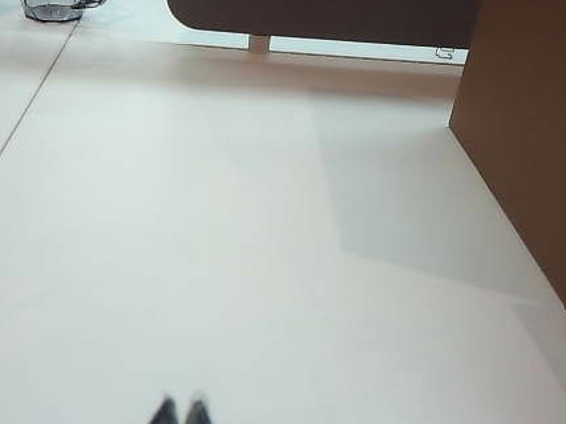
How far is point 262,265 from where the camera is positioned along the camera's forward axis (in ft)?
1.162

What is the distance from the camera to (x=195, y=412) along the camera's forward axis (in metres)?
0.266

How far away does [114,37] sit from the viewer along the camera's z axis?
0.630m

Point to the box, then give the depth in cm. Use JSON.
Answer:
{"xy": [562, 101], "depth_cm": 37.0}

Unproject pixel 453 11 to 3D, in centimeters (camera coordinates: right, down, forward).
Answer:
(17.7, -20.9, 63.5)

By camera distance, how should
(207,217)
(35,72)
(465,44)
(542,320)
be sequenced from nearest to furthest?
(542,320) < (207,217) < (35,72) < (465,44)

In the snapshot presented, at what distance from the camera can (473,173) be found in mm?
480

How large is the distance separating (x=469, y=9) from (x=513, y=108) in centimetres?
25.0

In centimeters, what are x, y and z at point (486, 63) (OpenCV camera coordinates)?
(15.7, -11.5, 47.4)

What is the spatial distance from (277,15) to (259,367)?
430 millimetres

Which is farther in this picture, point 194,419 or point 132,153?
point 132,153

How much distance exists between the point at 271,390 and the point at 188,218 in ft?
0.450

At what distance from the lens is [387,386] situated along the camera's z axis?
295 millimetres

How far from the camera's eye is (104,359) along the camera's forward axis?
0.283 meters

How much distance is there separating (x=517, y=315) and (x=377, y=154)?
0.179m

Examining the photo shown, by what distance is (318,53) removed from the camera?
661 mm

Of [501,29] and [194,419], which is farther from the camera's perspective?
[501,29]

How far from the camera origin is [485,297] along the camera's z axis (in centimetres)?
35.9
